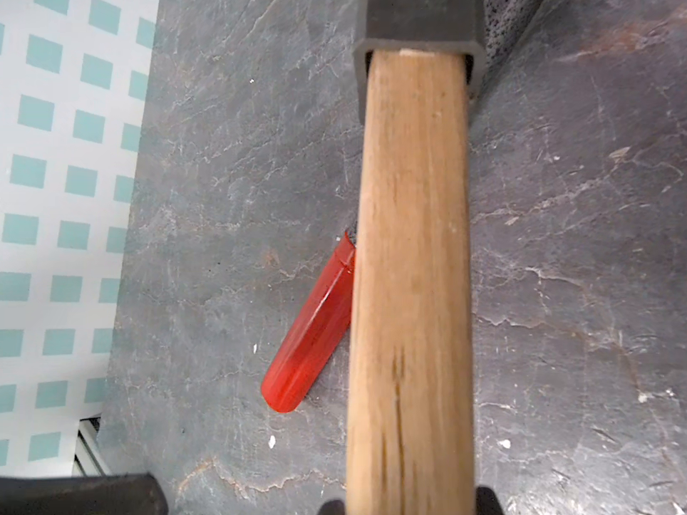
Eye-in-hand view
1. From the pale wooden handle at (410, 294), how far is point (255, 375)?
Roughly 26.8 centimeters in a straight line.
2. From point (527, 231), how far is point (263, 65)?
Roughly 25.2 centimeters in a straight line.
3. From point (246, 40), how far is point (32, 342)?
Roughly 42.7 centimeters in a straight line.
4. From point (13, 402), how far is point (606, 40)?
Roughly 67.0 centimeters in a straight line.
